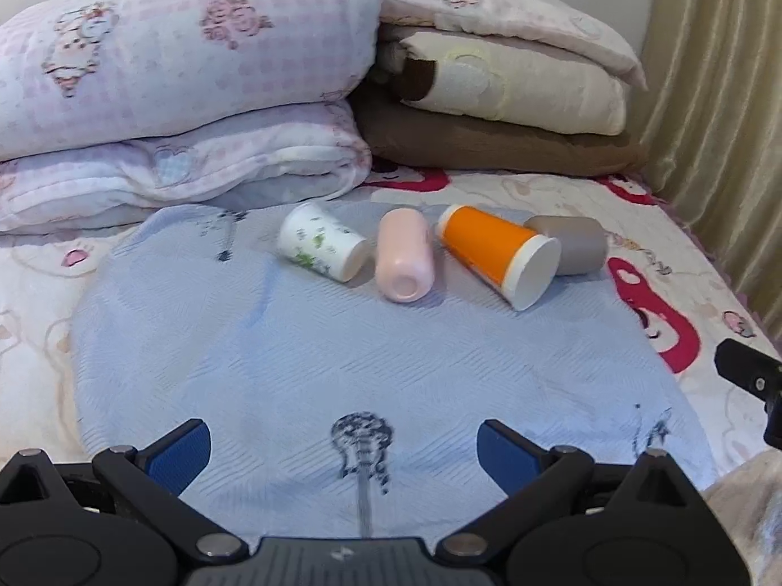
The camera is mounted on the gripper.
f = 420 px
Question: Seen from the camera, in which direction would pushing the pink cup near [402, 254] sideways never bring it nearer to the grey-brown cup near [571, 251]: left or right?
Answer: left

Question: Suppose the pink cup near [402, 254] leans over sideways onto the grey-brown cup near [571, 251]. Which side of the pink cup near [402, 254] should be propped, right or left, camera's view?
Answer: right

